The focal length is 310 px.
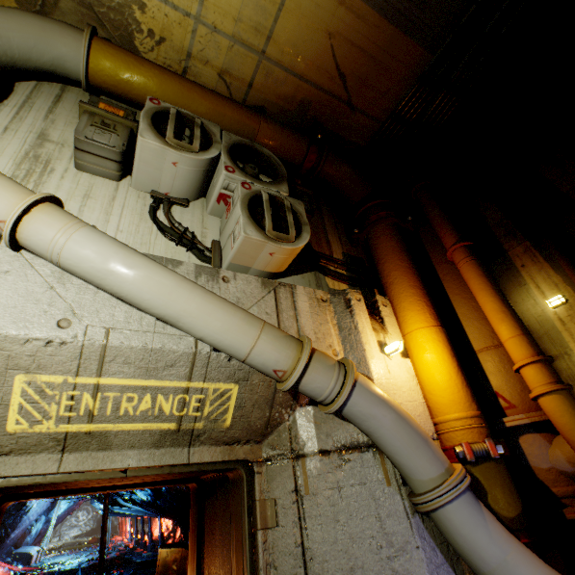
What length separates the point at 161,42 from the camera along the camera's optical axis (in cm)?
393

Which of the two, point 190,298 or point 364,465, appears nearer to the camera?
point 190,298

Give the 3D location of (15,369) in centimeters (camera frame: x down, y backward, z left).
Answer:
(51, -186, 168)

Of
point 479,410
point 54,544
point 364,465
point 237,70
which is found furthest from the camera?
point 54,544

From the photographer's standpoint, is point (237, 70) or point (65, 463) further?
point (237, 70)

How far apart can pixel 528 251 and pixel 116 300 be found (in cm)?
529

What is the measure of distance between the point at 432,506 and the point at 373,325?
1675 mm

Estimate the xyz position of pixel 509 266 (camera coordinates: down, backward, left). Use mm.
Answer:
(-312, -4716, -3322)

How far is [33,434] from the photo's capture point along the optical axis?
195 centimetres

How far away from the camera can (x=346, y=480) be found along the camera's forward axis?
250 centimetres

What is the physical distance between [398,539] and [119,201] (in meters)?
3.82

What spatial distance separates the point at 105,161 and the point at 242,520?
3.53 metres

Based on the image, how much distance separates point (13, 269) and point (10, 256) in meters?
0.11

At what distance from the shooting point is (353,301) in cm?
338

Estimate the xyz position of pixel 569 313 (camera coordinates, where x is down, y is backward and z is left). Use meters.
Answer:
(0.34, -3.99, -3.57)

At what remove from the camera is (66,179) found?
9.70 ft

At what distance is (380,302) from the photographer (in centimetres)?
361

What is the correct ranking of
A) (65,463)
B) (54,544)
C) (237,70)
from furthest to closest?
1. (54,544)
2. (237,70)
3. (65,463)

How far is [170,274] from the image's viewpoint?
2216 millimetres

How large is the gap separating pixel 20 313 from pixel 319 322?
7.77 feet

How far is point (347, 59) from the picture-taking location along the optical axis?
437cm

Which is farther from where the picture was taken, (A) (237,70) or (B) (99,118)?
(A) (237,70)

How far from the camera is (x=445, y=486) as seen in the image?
2.14 m
